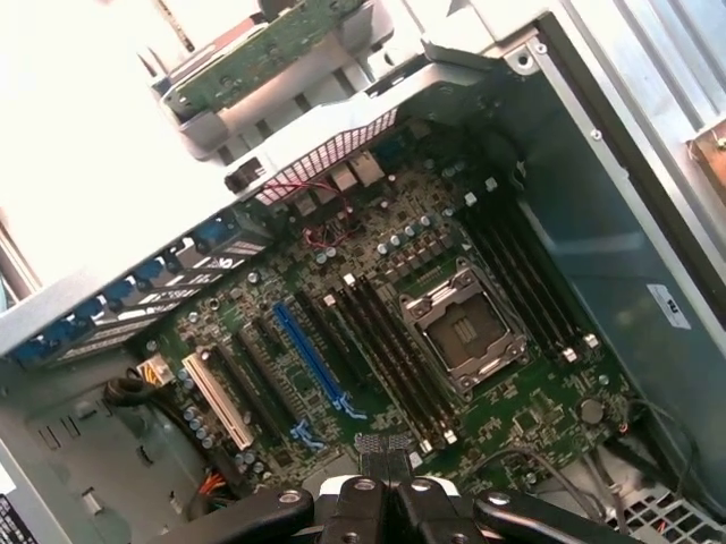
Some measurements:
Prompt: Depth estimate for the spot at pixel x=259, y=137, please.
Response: 0.383 meters.

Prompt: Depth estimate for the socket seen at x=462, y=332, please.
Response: 0.365 meters.

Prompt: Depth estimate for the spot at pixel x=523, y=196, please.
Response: 0.355 meters.

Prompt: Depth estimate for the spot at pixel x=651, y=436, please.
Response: 0.378 meters.

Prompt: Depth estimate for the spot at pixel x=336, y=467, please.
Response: 0.361 meters.

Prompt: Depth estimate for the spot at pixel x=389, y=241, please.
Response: 0.364 meters.

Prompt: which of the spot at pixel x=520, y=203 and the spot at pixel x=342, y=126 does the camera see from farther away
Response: The spot at pixel x=520, y=203.

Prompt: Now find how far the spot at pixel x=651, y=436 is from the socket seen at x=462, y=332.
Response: 0.190 meters.

